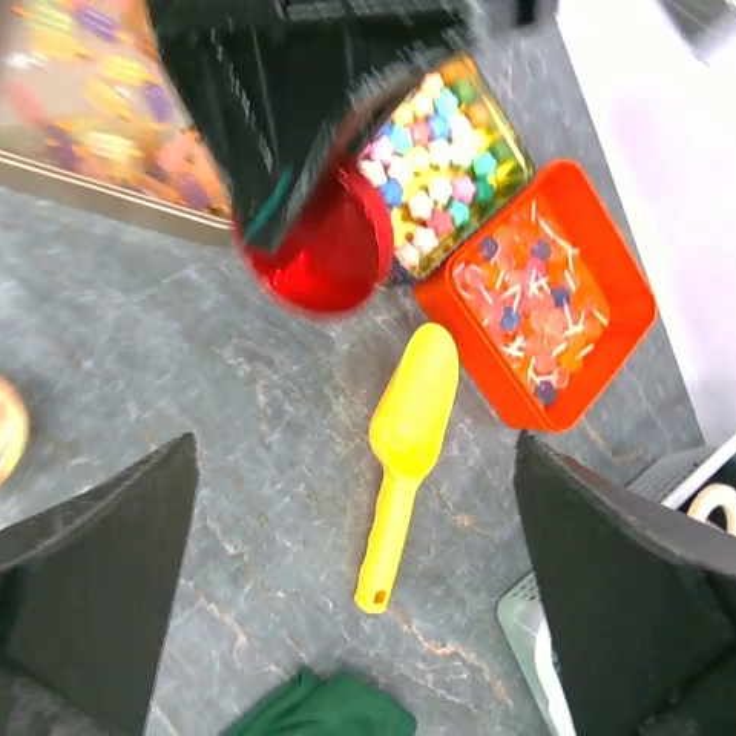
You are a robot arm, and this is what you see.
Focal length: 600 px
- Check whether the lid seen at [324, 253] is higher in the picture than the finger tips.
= yes
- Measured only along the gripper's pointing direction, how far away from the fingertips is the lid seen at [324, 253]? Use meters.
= 0.094
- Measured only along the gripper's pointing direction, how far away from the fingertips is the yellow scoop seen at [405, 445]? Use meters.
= 0.172
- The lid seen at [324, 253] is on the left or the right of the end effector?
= left
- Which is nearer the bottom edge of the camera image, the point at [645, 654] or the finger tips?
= the point at [645, 654]
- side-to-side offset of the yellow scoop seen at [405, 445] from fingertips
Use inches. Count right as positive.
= 1.4
